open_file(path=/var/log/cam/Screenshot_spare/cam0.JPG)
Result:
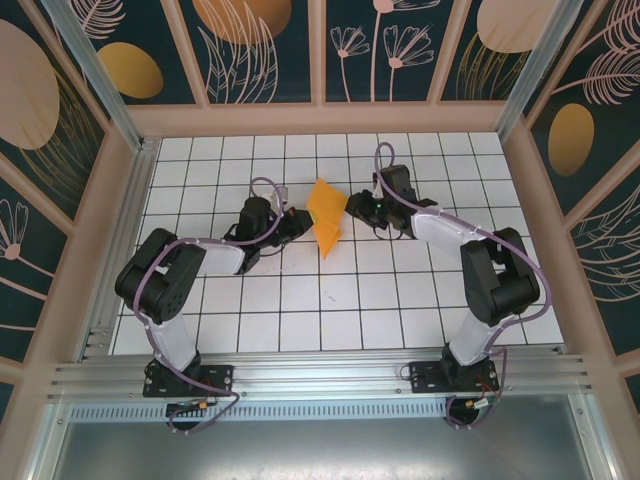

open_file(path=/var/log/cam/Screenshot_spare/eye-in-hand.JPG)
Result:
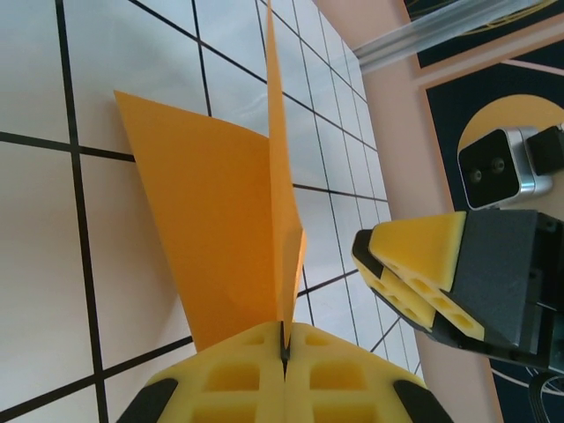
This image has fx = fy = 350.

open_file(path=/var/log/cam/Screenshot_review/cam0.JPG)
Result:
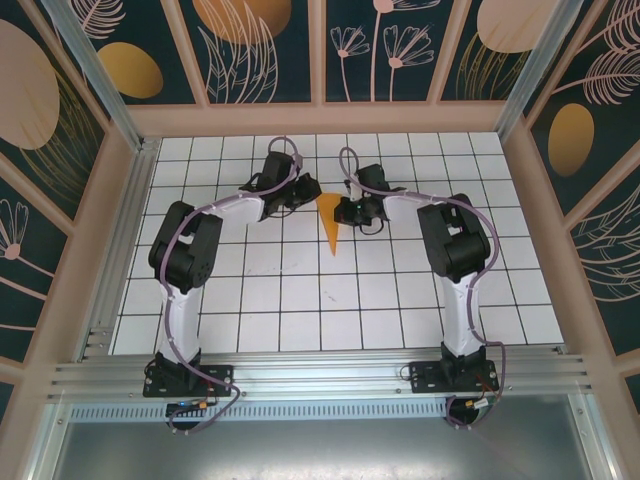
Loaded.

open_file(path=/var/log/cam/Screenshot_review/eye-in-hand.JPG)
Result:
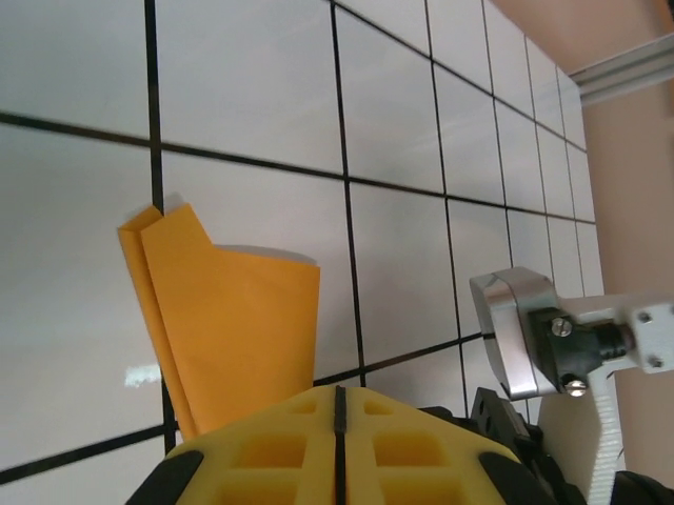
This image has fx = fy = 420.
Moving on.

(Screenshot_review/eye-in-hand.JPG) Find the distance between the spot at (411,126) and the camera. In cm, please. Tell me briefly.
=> It's 27.0 centimeters away.
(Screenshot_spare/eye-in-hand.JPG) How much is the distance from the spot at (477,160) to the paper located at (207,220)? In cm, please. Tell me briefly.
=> 16.6 centimeters
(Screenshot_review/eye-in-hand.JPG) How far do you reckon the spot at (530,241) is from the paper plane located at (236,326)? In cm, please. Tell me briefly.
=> That's roughly 32.3 centimeters.
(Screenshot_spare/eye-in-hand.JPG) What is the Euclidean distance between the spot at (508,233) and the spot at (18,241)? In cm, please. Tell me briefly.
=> About 19.7 centimeters, straight-line.
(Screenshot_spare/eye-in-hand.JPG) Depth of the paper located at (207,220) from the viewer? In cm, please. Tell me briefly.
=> The camera is 18.0 centimeters from the paper located at (207,220).
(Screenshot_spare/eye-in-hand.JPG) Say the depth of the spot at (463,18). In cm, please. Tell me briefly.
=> Roughly 62.3 centimeters from the viewpoint.
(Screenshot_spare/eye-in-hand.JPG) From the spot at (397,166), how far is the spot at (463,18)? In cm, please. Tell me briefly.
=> ~28.5 centimeters
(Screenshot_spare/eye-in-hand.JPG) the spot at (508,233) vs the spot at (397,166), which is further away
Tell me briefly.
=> The spot at (397,166) is the more distant one.
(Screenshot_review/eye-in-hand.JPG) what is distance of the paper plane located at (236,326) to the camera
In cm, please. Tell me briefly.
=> I'd say 16.4 centimeters.
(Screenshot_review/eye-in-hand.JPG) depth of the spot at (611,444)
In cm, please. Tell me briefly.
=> Roughly 12.9 centimeters.
